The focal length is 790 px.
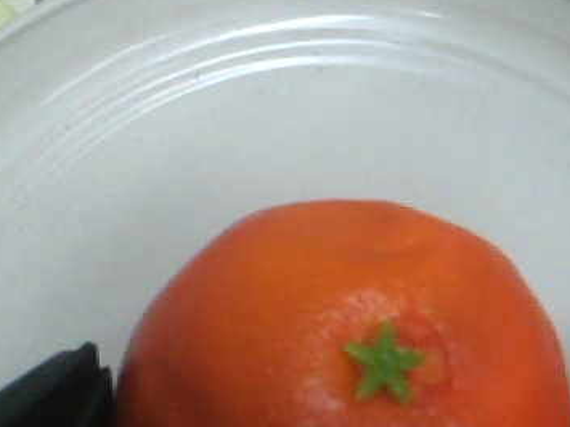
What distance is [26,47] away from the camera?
0.175 metres

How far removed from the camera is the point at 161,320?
4.56 inches

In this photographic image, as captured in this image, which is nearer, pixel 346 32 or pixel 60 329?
pixel 60 329

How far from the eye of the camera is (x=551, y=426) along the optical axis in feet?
0.348

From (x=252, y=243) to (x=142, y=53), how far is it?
3.35 inches

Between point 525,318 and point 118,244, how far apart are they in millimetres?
96

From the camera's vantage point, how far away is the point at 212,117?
18.8 centimetres

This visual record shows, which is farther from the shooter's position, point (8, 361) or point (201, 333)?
point (8, 361)

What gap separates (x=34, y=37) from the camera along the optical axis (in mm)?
176

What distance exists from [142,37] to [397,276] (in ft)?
0.339

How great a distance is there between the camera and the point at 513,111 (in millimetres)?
184

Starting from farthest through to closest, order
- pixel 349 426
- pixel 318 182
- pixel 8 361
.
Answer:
pixel 318 182 → pixel 8 361 → pixel 349 426

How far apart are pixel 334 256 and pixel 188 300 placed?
0.022 metres

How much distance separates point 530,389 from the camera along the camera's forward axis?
105 mm

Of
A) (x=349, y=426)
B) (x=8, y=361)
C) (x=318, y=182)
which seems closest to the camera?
(x=349, y=426)

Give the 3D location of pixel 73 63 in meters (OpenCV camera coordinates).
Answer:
(-0.046, -0.033, 0.180)

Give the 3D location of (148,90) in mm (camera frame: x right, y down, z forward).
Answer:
(-31, -28, 186)

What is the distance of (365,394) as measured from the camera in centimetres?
9.9

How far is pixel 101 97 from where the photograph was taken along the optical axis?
0.602 feet

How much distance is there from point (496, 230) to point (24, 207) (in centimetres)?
10.2

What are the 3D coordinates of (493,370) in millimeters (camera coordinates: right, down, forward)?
(28, 21, 103)

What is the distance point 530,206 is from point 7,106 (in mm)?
116

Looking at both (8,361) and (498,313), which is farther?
(8,361)
